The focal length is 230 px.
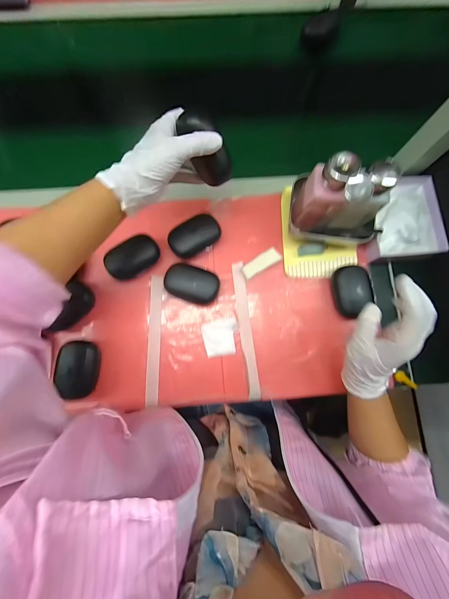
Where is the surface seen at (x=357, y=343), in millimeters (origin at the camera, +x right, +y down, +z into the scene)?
(157, 51, 268)

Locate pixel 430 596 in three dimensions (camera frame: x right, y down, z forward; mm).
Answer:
(118, 171, 131)

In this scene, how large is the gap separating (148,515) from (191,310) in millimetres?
272

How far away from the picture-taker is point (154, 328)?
0.373m

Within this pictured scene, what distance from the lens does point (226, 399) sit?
1.171 feet

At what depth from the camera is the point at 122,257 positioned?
362 mm

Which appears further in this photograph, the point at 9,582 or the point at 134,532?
the point at 134,532

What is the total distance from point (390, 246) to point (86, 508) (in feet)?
1.575

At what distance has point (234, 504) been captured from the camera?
189mm

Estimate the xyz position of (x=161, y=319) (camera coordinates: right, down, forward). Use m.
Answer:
(-0.103, 0.032, 0.374)

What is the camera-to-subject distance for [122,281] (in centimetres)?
37.1

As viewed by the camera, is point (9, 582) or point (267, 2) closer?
point (9, 582)

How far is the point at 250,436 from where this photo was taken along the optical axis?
0.899 ft

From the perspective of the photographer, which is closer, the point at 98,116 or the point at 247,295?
the point at 247,295

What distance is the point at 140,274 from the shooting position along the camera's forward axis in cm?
37.5

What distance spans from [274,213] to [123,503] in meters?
0.412

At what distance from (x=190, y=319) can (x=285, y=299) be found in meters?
0.161

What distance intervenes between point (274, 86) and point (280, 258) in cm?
68.9

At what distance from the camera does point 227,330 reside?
369 millimetres

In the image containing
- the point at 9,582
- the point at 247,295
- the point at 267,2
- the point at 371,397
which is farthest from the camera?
the point at 267,2

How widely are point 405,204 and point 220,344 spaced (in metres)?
0.387

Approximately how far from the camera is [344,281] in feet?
1.173

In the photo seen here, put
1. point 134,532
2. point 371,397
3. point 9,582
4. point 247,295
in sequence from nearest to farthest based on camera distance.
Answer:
point 9,582, point 134,532, point 371,397, point 247,295
